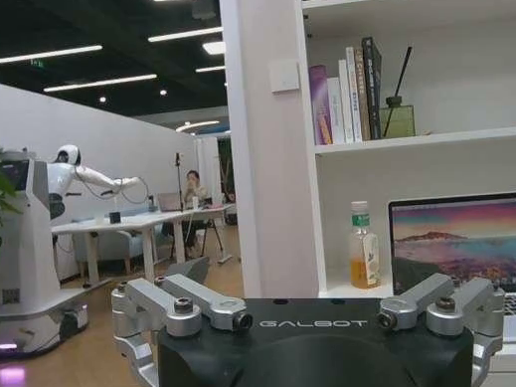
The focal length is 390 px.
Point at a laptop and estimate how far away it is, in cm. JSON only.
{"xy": [490, 236], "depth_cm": 76.4}
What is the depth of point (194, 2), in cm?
559.8
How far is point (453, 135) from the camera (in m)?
0.882
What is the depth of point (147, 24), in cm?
616.3
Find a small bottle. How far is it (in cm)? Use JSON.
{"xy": [364, 243], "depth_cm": 91.4}
